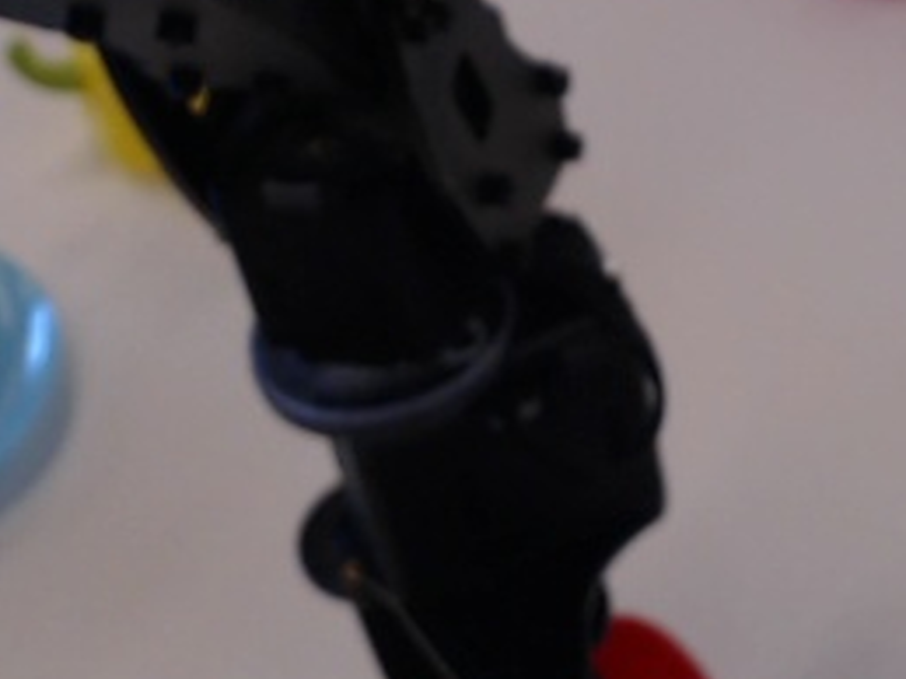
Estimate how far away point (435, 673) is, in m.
0.398
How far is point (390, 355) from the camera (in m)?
0.301
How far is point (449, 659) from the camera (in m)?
0.326
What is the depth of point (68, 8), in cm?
23.4
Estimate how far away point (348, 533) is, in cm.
37.2
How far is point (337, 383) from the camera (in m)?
0.306
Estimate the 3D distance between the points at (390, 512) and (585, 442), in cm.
3.2
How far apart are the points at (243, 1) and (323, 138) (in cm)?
6.3
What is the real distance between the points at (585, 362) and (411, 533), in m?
0.038
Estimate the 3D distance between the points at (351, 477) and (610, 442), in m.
0.040
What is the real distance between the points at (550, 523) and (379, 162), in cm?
7.4
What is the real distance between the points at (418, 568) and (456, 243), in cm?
5.7
